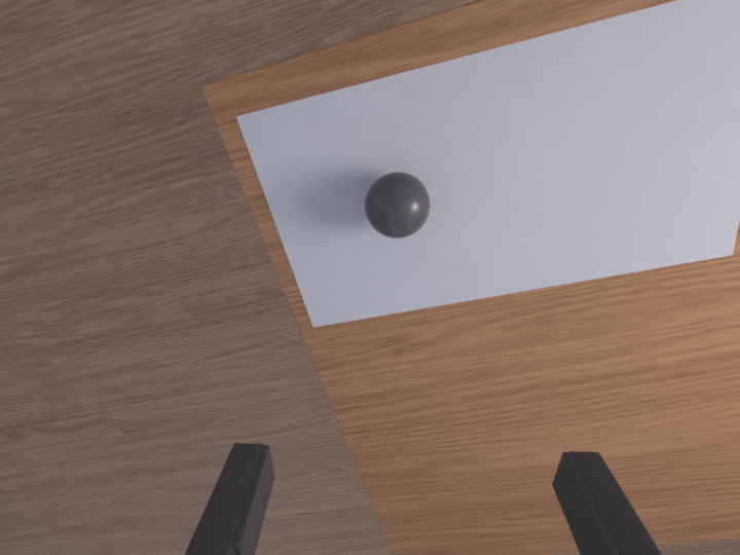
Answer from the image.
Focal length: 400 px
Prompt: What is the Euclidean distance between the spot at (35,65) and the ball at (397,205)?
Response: 126.5 cm

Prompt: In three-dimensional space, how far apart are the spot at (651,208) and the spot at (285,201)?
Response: 39.6 cm

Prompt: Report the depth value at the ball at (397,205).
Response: 37.5 cm

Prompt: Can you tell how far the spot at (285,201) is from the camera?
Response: 44.7 cm

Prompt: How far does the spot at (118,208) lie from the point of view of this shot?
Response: 126.2 cm

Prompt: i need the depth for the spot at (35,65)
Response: 107.9 cm

